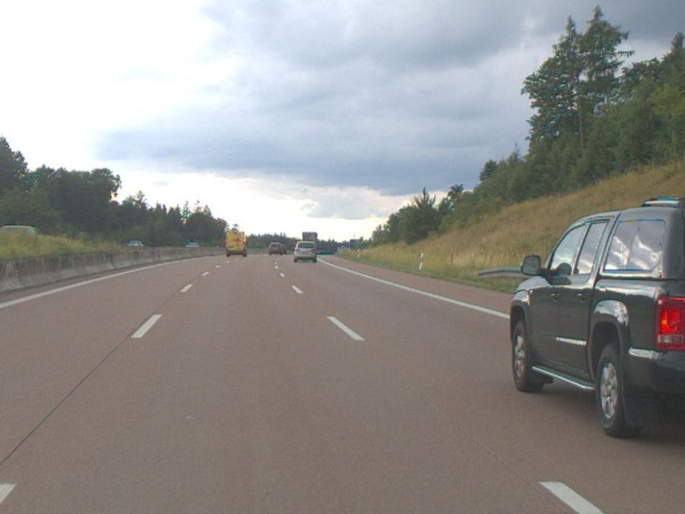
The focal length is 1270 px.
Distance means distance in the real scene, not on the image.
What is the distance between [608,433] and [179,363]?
21.3 ft

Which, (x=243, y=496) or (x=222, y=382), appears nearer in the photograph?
(x=243, y=496)

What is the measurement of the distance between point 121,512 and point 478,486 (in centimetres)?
234

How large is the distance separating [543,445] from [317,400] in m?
2.95

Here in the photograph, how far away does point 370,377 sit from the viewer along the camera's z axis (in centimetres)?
1441

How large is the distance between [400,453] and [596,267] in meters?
3.06

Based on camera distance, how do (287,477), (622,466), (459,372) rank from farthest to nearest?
(459,372) > (622,466) > (287,477)

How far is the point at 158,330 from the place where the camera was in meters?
20.9

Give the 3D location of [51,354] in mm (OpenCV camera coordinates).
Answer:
(-3816, 1220, 16527)

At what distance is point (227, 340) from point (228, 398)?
7.00 metres

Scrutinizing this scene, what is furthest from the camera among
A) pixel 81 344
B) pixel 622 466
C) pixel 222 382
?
pixel 81 344

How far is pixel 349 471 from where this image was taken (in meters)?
8.44

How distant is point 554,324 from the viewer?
12.6 meters

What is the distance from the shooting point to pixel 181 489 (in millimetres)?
7799

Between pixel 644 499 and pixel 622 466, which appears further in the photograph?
pixel 622 466

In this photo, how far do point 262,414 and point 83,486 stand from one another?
3534 mm

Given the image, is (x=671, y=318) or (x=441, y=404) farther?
(x=441, y=404)

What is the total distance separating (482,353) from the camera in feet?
58.4

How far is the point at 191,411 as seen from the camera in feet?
36.8

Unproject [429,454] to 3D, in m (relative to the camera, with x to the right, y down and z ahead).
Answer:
(0.62, 1.37, 9.34)

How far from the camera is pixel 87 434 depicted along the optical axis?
984 centimetres

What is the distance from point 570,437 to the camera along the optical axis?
10.2 meters

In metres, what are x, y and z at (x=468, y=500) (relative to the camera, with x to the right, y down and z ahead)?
(0.74, 1.37, 7.66)
